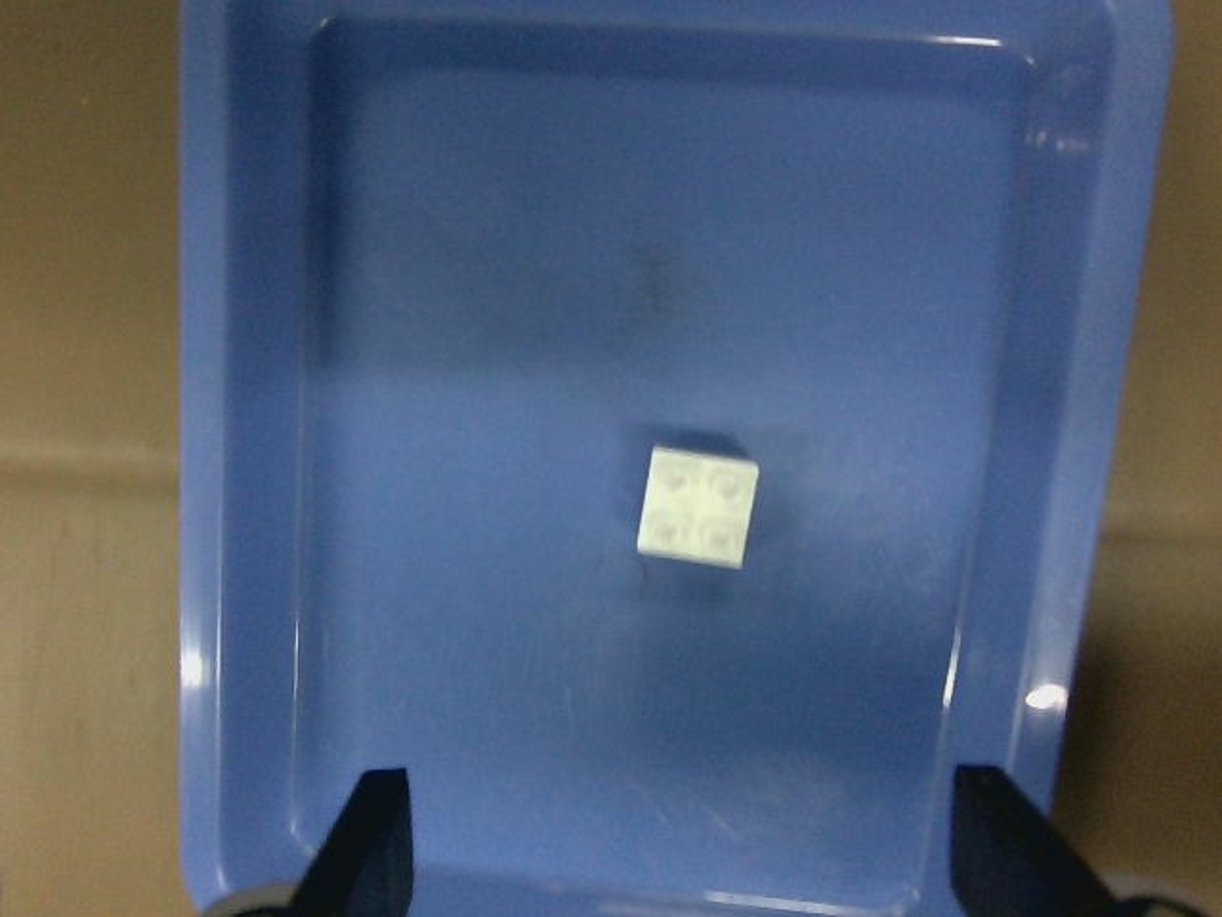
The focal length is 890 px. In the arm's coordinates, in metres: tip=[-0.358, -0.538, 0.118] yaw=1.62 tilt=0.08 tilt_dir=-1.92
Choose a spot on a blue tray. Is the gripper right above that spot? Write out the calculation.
Blue tray: at (527, 243)
Spot straight below the gripper: (688, 604)
Offset right in the picture ~ -0.049 m
Offset up in the picture ~ 0.118 m
Picture right, in the arm's axes = (cos(yaw), sin(yaw)) = (cos(1.62), sin(1.62)) = (-0.049, 0.999)
Picture up, in the arm's axes = (-sin(yaw), cos(yaw)) = (-0.999, -0.049)
Move = offset right * picture right + offset up * picture up = -0.049 * (-0.049, 0.999) + 0.118 * (-0.999, -0.049) = (-0.115, -0.055) m
Goal = tip + move = (-0.358, -0.538) + (-0.115, -0.055) = (-0.473, -0.593) m
Length of the move = sqrt((-0.115)**2 + (-0.055)**2) = 0.127 m
Lined up (within 0.02 m)? 0.127 >= 0.02, so no
